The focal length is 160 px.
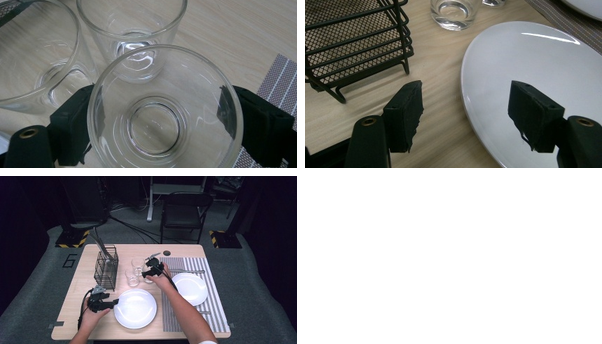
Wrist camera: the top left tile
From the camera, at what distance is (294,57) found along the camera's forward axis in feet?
0.643

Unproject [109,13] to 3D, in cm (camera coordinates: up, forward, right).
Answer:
(9.1, 21.0, -5.0)

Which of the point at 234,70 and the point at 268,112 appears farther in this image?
the point at 234,70

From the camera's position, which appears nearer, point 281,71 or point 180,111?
point 180,111

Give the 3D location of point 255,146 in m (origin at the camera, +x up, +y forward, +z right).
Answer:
(-0.028, 0.073, 0.047)

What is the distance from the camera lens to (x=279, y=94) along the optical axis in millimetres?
177

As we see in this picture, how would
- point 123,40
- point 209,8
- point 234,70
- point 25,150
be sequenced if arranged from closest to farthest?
point 25,150 → point 123,40 → point 234,70 → point 209,8

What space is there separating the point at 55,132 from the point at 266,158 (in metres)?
0.086

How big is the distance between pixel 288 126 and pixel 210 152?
0.311ft

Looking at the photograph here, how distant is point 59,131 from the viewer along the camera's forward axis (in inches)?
2.48

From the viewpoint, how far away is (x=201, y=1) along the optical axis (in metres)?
0.225

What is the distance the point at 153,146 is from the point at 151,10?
0.168m

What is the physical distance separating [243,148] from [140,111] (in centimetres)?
10.2

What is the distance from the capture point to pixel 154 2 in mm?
221

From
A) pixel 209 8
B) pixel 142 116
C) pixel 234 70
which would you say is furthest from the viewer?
pixel 209 8

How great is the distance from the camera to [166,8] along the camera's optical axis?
0.714 feet

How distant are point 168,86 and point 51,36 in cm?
15.2

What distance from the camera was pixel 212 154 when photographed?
0.480 feet

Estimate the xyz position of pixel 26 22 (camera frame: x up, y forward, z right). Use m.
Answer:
(0.077, 0.200, -0.152)

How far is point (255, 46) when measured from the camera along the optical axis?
0.200m

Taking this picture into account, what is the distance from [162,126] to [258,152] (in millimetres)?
95

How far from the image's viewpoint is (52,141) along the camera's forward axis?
6.3 cm

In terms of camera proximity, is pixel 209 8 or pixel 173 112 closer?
pixel 173 112
